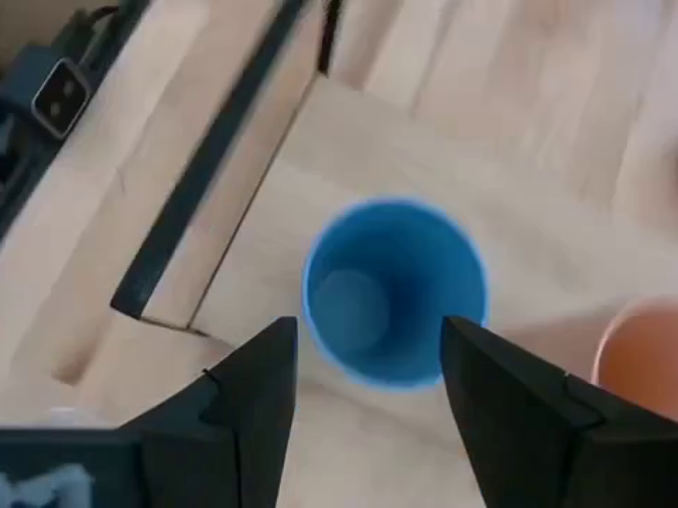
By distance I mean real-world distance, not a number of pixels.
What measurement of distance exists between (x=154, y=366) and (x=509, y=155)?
319 millimetres

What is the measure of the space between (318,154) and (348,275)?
84 millimetres

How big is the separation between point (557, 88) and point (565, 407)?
1.356 ft

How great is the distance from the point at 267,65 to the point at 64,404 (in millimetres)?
259

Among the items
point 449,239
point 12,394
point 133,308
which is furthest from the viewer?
point 12,394

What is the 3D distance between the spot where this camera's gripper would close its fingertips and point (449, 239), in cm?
11.4

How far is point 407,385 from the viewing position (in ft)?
0.582

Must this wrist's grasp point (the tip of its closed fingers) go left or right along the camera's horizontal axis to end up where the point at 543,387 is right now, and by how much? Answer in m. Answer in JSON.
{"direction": "right", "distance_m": 0.024}

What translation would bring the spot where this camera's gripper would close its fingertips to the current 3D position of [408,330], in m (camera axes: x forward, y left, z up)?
(0.152, -0.033, -0.025)

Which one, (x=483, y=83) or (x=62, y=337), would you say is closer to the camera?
(x=62, y=337)

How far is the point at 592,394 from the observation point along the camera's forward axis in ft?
0.223

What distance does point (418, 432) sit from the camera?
12.89 inches

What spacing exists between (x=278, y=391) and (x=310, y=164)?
0.783 feet

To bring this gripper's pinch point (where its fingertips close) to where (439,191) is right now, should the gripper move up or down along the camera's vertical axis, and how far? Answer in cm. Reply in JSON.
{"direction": "up", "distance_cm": 6.2}

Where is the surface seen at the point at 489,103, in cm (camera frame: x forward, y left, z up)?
(39.1, -12.7, 12.7)

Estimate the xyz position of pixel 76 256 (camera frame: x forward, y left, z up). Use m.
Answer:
(0.309, 0.182, -0.001)

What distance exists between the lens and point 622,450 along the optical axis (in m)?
0.051

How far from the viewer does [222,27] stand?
36.2 cm

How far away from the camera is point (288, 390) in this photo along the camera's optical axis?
0.090 m

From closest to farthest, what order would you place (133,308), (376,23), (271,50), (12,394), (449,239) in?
1. (133,308)
2. (271,50)
3. (449,239)
4. (12,394)
5. (376,23)

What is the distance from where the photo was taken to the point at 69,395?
0.292 m

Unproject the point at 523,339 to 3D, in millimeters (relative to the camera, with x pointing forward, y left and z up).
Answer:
(292, -116, -54)

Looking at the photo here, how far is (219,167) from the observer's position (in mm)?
159

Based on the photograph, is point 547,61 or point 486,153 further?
point 547,61

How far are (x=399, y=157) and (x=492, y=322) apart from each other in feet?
0.418

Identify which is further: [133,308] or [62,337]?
[62,337]

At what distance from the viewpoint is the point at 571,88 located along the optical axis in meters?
0.409
